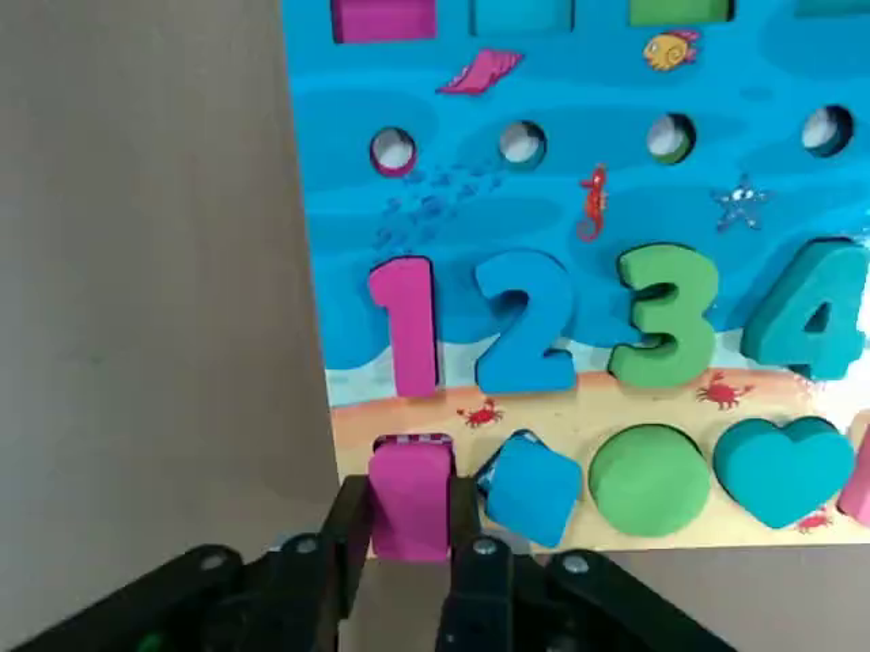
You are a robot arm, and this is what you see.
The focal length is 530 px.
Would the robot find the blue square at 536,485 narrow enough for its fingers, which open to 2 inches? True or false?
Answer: True.
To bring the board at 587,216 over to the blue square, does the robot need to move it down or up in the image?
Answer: down
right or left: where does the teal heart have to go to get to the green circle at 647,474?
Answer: left
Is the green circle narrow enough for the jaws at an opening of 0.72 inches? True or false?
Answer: False.
